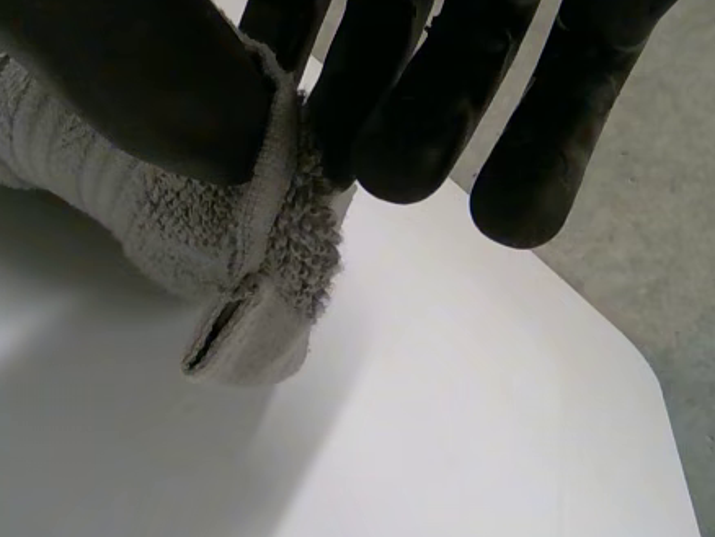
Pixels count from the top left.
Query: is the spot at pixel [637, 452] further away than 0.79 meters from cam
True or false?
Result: False.
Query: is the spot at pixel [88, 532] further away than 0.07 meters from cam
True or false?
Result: True.
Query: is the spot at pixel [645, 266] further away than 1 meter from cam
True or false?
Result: False.
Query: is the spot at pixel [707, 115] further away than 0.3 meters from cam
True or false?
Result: True.
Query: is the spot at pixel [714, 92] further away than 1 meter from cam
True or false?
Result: False.
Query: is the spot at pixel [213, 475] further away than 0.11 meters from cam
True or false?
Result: True.
